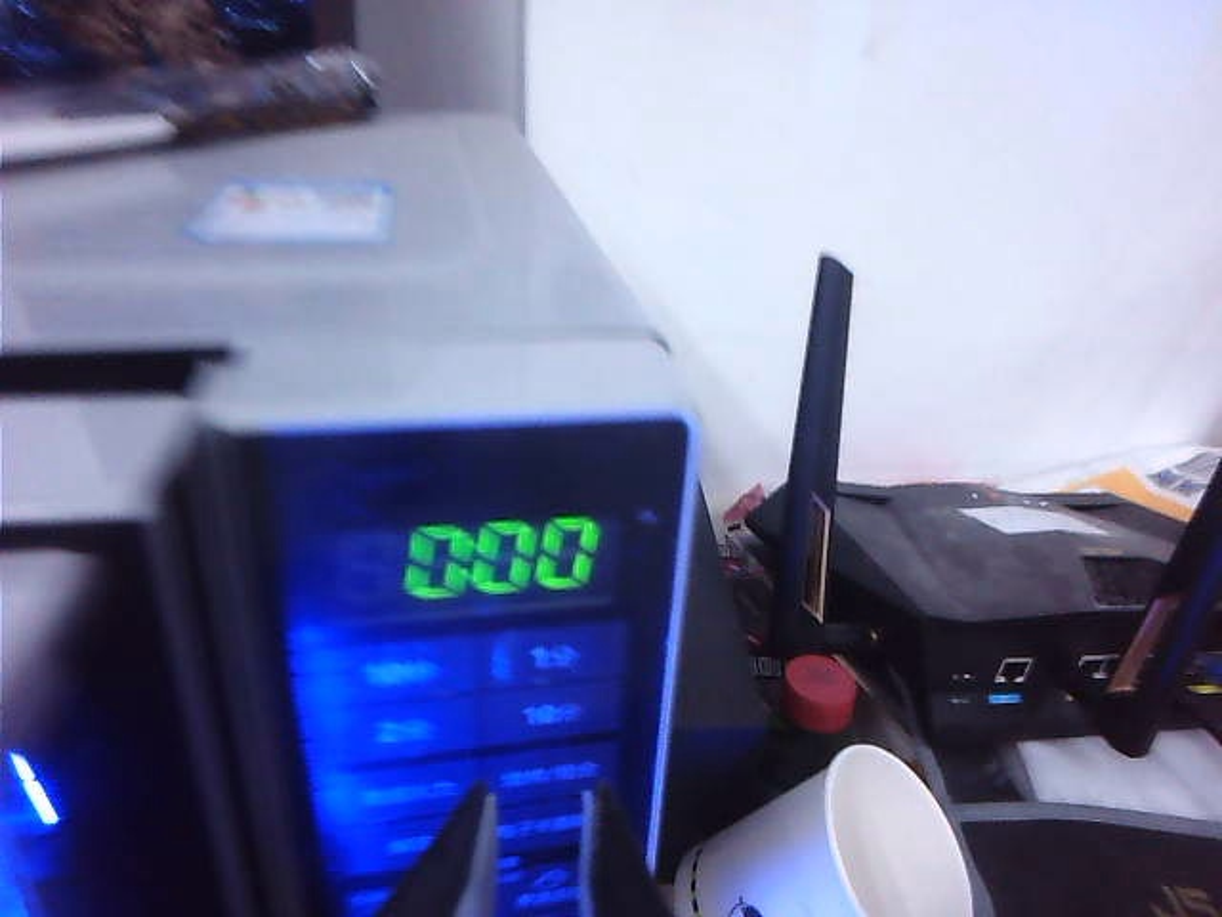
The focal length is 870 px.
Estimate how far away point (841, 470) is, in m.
0.645
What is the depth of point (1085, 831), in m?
0.336
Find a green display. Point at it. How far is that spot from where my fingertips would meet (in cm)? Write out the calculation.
Where the fingertips would meet: at (540, 793), depth ≈ 9.6 cm
Green display: at (510, 554), depth ≈ 15.3 cm
Ahead = object depth - fingertip depth = 15.3 - 9.6 = 5.7 cm
Right of the fingertips ≈ -1.1 cm
Down from the fingertips ≈ -2.0 cm
Straight-line distance = √(ahead² + right² + down²) = √(5.7² + (-1.1)² + (-2.0)²) = 6.1 cm
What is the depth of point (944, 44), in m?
0.515
